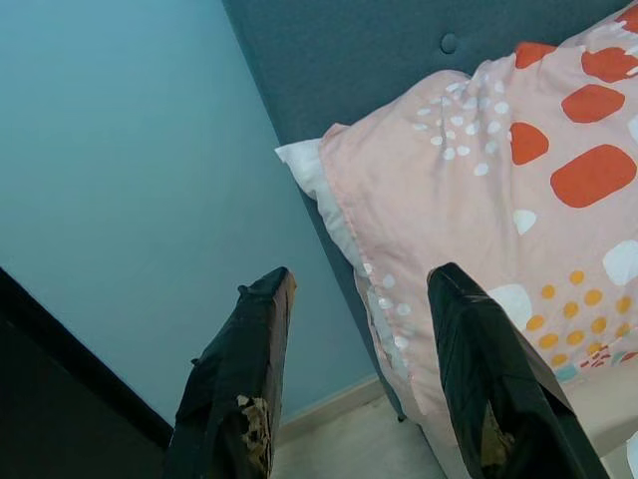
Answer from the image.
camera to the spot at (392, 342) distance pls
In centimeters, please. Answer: 43.1 cm
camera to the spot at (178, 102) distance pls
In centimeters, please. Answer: 53.6 cm
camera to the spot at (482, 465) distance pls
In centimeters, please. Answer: 7.0 cm
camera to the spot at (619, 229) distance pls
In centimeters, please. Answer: 37.7 cm
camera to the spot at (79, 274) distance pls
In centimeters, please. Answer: 62.3 cm
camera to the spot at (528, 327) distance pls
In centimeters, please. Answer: 37.5 cm
